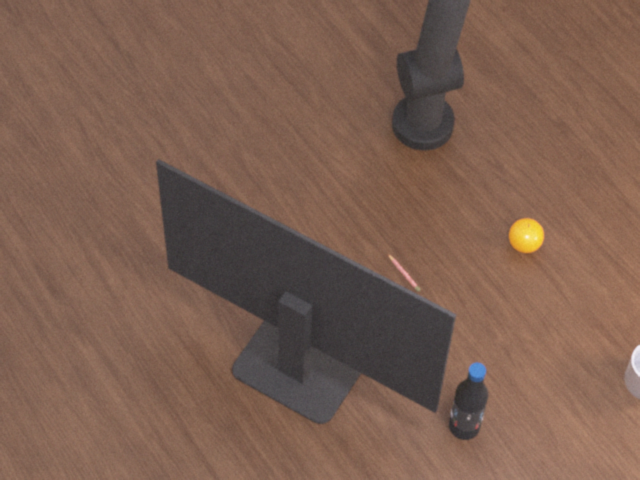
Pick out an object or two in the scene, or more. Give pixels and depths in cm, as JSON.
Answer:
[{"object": "bottle", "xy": [469, 404], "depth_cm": 286.5}]

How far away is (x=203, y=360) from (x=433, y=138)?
68.7 cm

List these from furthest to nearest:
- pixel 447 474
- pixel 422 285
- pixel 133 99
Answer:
pixel 133 99 → pixel 422 285 → pixel 447 474

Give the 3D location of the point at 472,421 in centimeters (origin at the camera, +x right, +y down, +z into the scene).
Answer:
(28.1, 33.4, 291.8)

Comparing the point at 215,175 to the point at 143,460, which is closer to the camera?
the point at 143,460

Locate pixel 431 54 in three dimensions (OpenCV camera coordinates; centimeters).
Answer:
(21.6, -36.0, 307.4)

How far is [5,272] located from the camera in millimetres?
3156

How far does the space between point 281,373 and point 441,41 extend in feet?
2.313

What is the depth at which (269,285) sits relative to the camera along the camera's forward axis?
2.847 meters

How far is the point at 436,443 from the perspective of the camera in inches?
117.41

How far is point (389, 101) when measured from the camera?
3400 mm

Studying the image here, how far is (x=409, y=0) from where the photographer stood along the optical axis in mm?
3549

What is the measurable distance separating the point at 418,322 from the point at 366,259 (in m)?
0.554

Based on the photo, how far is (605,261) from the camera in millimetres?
3201

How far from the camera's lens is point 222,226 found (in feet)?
9.090

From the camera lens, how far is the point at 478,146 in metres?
3.343

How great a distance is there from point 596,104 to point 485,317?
1.937ft
